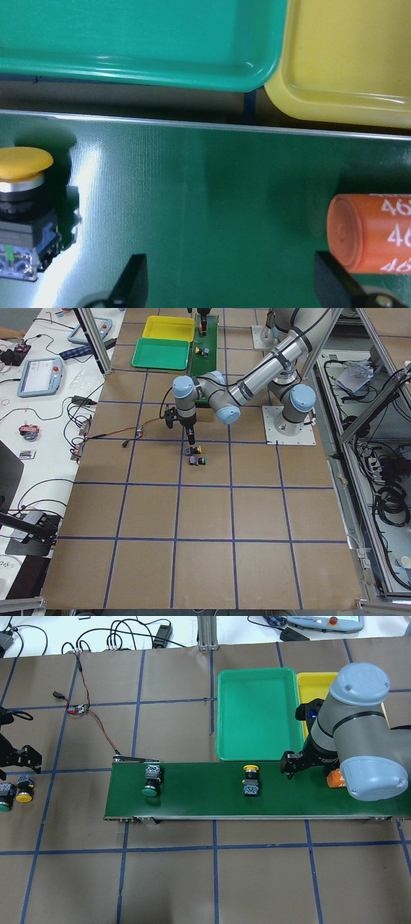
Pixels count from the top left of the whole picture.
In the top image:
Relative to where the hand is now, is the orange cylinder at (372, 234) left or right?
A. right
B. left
A.
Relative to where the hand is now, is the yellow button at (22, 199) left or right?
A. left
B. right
A.
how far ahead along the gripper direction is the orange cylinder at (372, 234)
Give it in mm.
7 mm
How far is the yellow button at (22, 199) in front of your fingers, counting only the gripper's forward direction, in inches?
0.7 in
